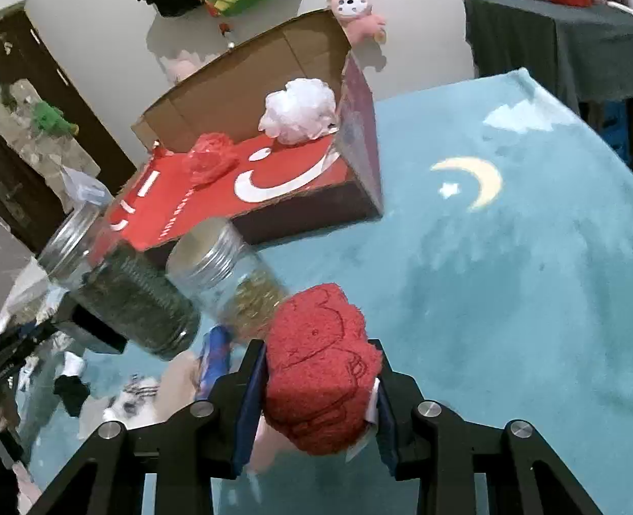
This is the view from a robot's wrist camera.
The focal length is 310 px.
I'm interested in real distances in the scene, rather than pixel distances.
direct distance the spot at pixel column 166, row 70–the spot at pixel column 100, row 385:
140.4 cm
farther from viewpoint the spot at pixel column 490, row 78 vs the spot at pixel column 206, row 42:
the spot at pixel column 206, row 42
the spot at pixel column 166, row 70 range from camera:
112.6 cm
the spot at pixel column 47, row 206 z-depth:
102.7 cm
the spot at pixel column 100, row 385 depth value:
23.3 cm
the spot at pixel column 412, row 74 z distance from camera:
106.0 cm
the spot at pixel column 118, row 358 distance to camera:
24.7 cm
